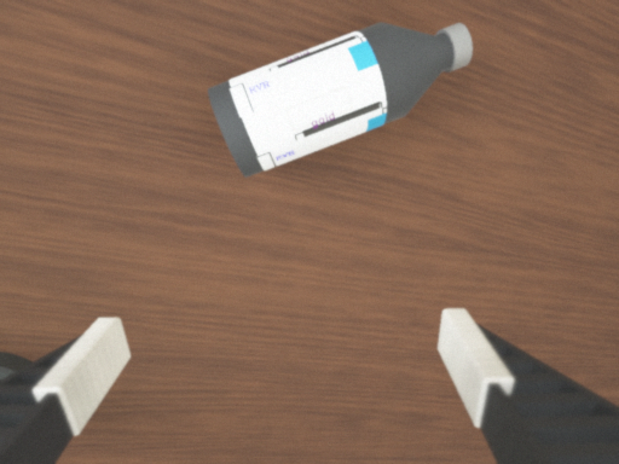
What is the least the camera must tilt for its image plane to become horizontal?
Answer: 29°
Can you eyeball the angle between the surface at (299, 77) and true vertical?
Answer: 48°
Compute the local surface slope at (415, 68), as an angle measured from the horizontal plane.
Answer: 30°
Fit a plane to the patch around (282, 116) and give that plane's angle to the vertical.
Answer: 82°
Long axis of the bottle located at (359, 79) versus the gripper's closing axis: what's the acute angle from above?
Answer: 17°
